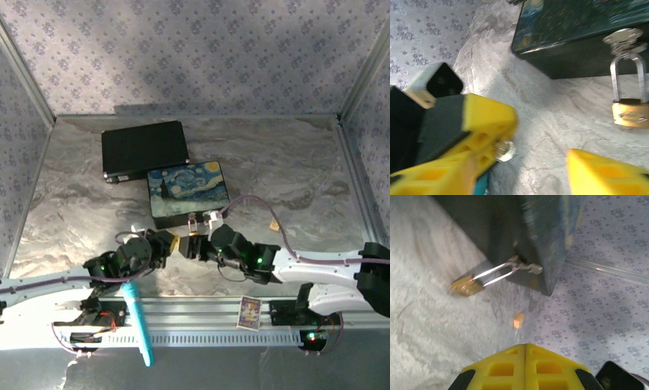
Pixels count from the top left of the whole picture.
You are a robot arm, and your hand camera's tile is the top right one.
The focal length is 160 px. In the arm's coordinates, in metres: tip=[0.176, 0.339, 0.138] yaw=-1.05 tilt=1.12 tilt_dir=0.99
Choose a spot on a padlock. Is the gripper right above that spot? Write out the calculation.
Padlock: pixel (631, 113)
Going straight down, the gripper lands at: (597, 166)
Error right in the image ≈ 0.049 m
Error up in the image ≈ 0.042 m
Image right, in the arm's axes = (cos(yaw), sin(yaw)) = (cos(-1.05), sin(-1.05)) = (0.498, -0.867)
Image up, in the arm's axes = (-sin(yaw), cos(yaw)) = (0.867, 0.498)
Move = error right × image right + error up × image up = 0.049 × (0.498, -0.867) + 0.042 × (0.867, 0.498) = (0.061, -0.022) m
Goal = tip + move = (0.176, 0.339) + (0.061, -0.022) = (0.237, 0.317) m
Distance to move = √(0.061² + (-0.022)²) = 0.065 m
Lined up (within 0.02 m)? 0.065 ≥ 0.02, so no
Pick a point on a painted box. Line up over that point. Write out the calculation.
Painted box: pixel (572, 24)
Going straight down, the gripper lands at: (597, 166)
Error right in the image ≈ 0.036 m (measured parallel to the ground, though from here the point appears left of the landing spot)
Error up in the image ≈ 0.113 m
Image right, in the arm's axes = (cos(yaw), sin(yaw)) = (cos(-1.05), sin(-1.05)) = (0.498, -0.867)
Image up, in the arm's axes = (-sin(yaw), cos(yaw)) = (0.867, 0.498)
Move = error right × image right + error up × image up = 0.036 × (0.498, -0.867) + 0.113 × (0.867, 0.498) = (0.116, 0.025) m
Goal = tip + move = (0.176, 0.339) + (0.116, 0.025) = (0.292, 0.364) m
Distance to move = √(0.116² + 0.025²) = 0.119 m
Already lined up (within 0.02 m)? 0.119 ≥ 0.02, so no
